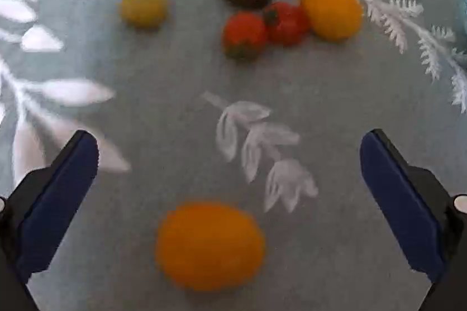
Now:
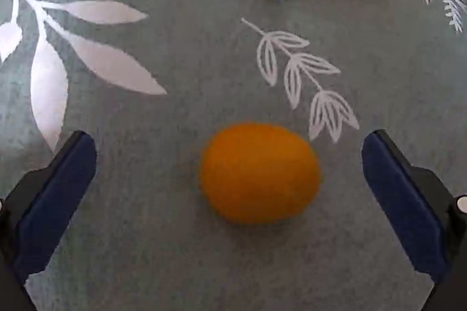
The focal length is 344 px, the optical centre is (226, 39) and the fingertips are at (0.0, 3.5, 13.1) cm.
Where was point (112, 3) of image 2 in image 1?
[83, 81]
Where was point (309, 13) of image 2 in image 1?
[274, 79]
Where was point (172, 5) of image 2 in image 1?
[139, 81]
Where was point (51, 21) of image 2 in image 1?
[29, 101]
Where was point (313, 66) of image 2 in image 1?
[274, 136]
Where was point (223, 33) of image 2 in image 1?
[185, 109]
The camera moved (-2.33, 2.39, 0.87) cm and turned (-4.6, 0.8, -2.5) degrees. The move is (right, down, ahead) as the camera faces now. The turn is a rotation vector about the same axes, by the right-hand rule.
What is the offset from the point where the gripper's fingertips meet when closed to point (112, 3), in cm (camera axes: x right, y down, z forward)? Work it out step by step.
Match in image 1: (83, 81)
Lens distortion: too large to triangulate
Estimated depth ~ 16.5 cm
Right of the camera ~ -5.7 cm
Down from the camera ~ -1.8 cm
From the fingertips = (right, down, depth) - fingertips = (-5.7, -1.8, 16.5) - (0.0, 3.5, 13.1) = (-5.7, -5.3, 3.4) cm
If I closed now, would that point be between the fingertips? no
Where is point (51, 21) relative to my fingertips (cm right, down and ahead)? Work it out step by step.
Match in image 1: (29, 101)
Lens distortion: too large to triangulate
Estimated depth ~ 15.0 cm
Right of the camera ~ -8.4 cm
Down from the camera ~ -0.9 cm
From the fingertips = (right, down, depth) - fingertips = (-8.4, -0.9, 15.0) - (0.0, 3.5, 13.1) = (-8.4, -4.4, 1.9) cm
If I closed now, would that point be between the fingertips? no
